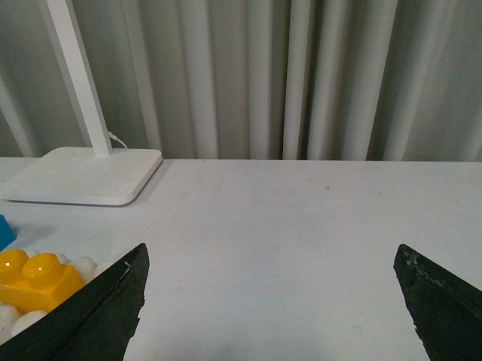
Query: hmm, the yellow block... left of my hand or right? Tell me briefly.
Result: Left, that's it.
Query: camera to the yellow block distance pls
I need it in millimetres. Tell me briefly.
Result: 227mm or so.
Query: How far should the fingers shift up or down, in the wrist frame, to be in line with the yellow block in millimetres? Tell me briefly.
Result: Go 109mm down.
